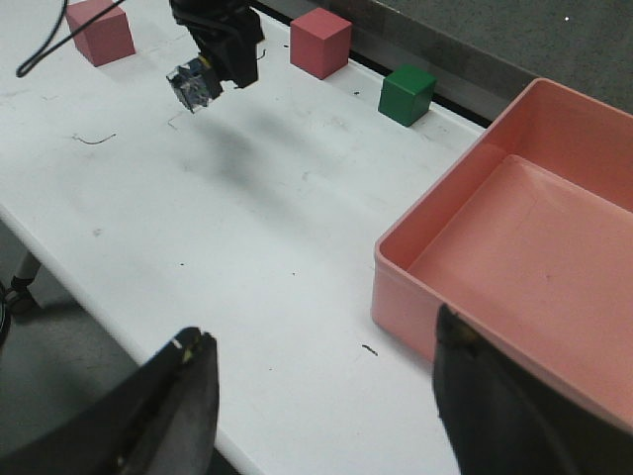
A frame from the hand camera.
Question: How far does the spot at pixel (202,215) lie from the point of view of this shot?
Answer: 0.509m

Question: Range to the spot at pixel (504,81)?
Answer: 0.568m

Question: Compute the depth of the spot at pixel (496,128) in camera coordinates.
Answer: 0.473m

